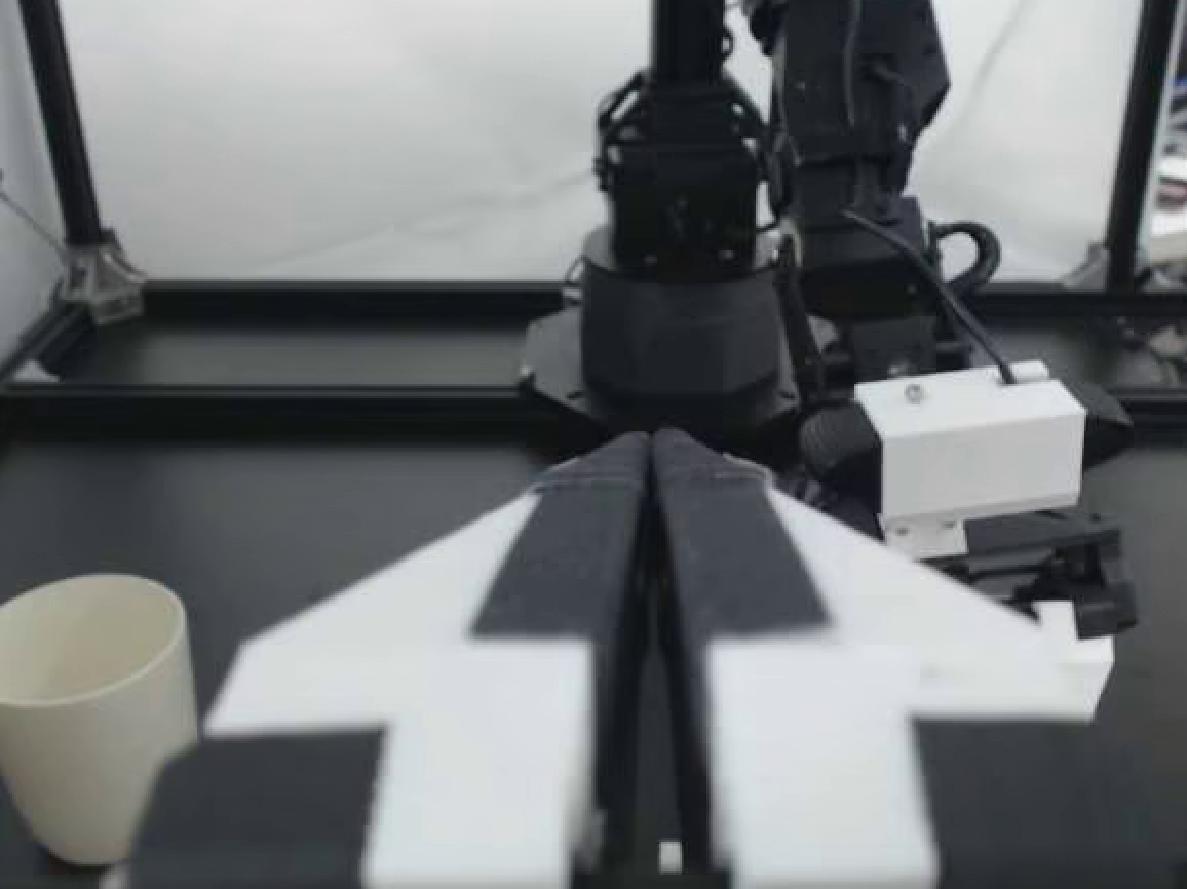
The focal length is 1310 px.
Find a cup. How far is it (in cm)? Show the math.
Location: (81, 711)
Endpoints: (68, 579), (101, 867)
Apparent span = sqrt((101 - 68)^2 + (867 - 579)^2) = 290 px
Physical span: about 10.8 cm
Distance from the camera = focal length * physical span / apparent span = 1310 * 10.8 / 290 = 48.8 cm
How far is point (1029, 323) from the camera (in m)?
0.924
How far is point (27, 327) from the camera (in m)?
0.862
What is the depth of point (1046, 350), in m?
0.884
